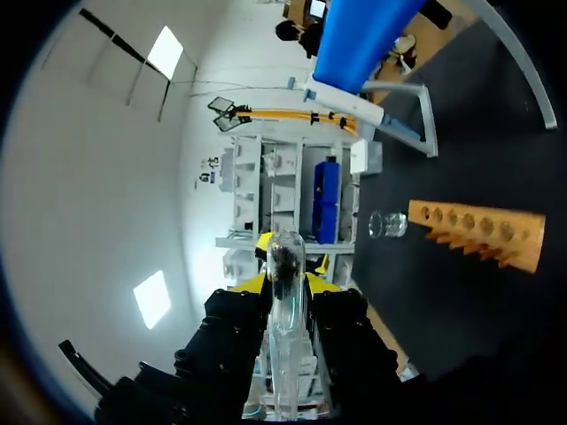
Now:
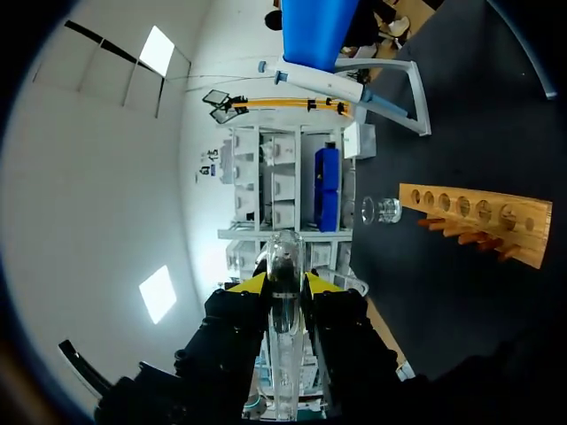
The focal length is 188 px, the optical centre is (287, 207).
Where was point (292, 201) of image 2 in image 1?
[291, 212]
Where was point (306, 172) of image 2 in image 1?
[305, 184]
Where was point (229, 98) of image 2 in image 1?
[233, 107]
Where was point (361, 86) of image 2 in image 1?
[380, 110]
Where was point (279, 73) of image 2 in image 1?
[309, 91]
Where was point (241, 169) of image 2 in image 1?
[241, 178]
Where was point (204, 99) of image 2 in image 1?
[209, 106]
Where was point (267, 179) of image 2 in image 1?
[268, 189]
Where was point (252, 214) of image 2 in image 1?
[250, 224]
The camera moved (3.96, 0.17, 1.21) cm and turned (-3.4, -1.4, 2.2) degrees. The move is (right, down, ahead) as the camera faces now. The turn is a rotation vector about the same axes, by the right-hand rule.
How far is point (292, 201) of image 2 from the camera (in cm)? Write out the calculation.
In image 1: (291, 212)
Lens distortion: small
With the camera's turn undone = (291, 212) rotated by (3.4, 1.4, -2.2) degrees = (296, 201)
Shift in x = 296 − 292 = 4 px, too small to triangulate
Depth by eye ≈ 199.1 cm
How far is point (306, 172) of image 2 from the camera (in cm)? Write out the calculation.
In image 1: (305, 184)
Lens distortion: small
With the camera's turn undone = (305, 184) rotated by (3.4, 1.4, -2.2) degrees = (309, 172)
Shift in x = 309 − 306 = 3 px, too small to triangulate
Depth by eye ≈ 235.2 cm
